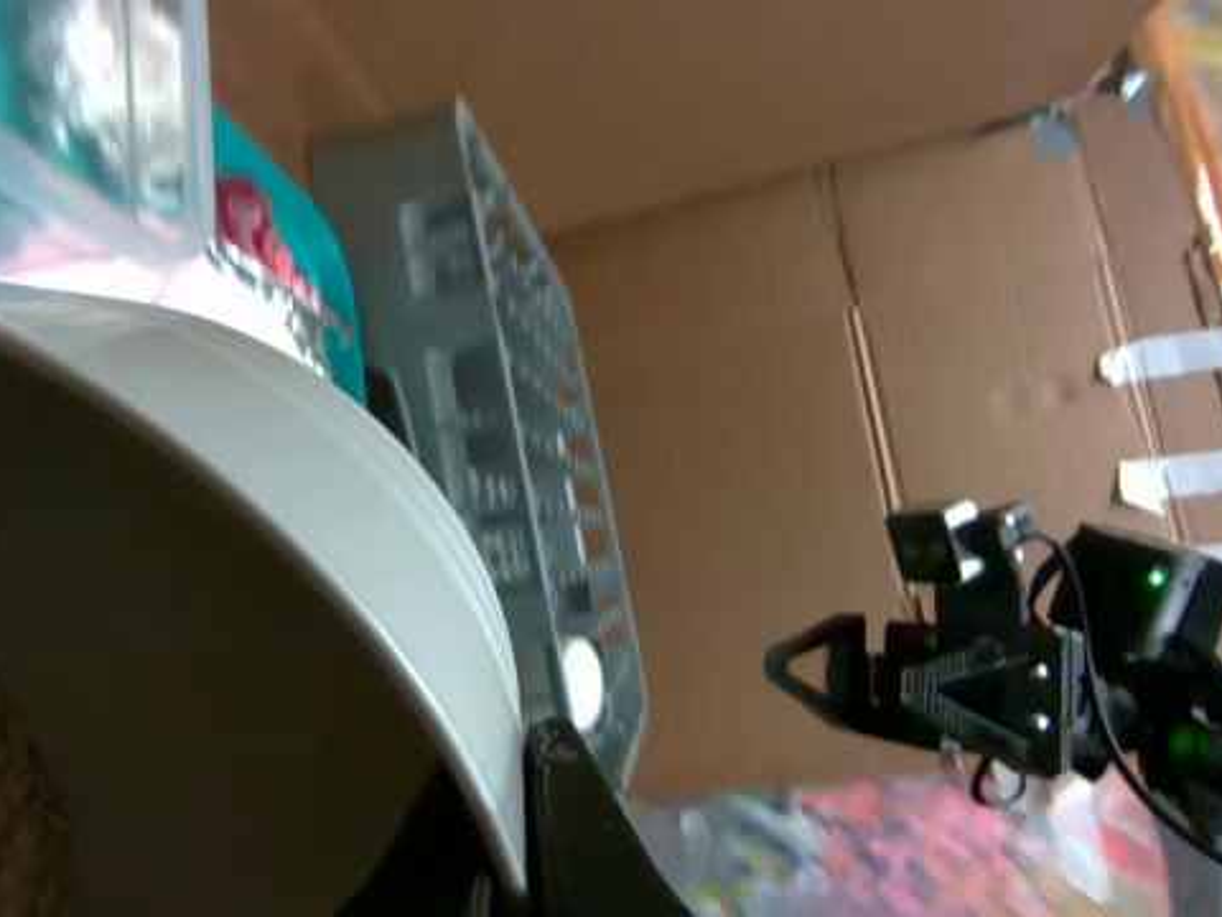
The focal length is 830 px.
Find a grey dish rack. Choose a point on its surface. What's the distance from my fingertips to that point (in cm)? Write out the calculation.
Where the fingertips would meet: pixel (511, 753), depth ≈ 9.5 cm
Grey dish rack: pixel (474, 357), depth ≈ 51.3 cm
Forward = object depth - fingertip depth = 51.3 - 9.5 = 41.8 cm
Right of the fingertips ≈ -2.7 cm
Down from the fingertips ≈ -9.7 cm
Straight-line distance = √(forward² + right² + down²) = √(41.8² + (-2.7)² + (-9.7)²) = 43.0 cm
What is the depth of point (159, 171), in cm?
16.9
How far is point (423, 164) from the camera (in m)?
0.524
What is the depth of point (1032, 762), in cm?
35.9
